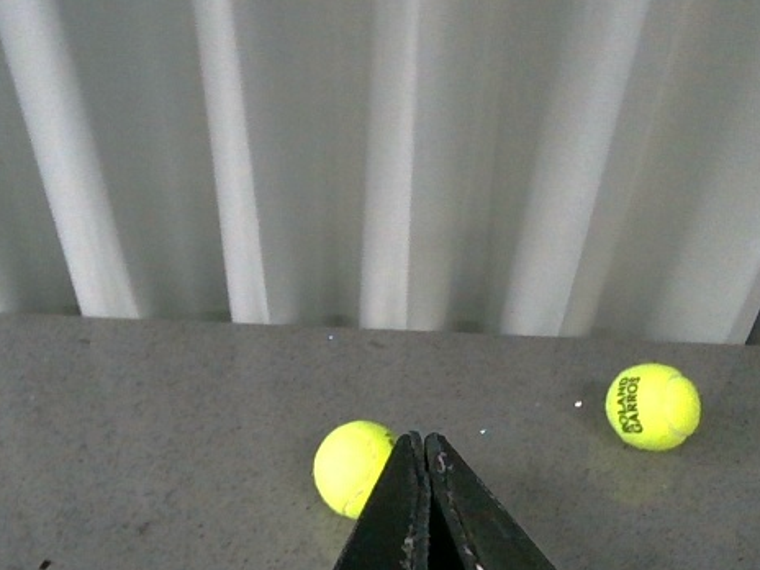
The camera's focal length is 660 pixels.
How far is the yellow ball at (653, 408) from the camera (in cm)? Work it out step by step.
Actual size ≈ 6.7 cm
Endpoints: (653, 364), (653, 449)
Size in pixels = 449 − 364 = 85 px
Depth = focal length × actual size ÷ size in pixels = 660 × 6.7 ÷ 85 = 52.0 cm
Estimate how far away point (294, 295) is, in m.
0.653
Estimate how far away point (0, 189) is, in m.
0.622
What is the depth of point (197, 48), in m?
0.520
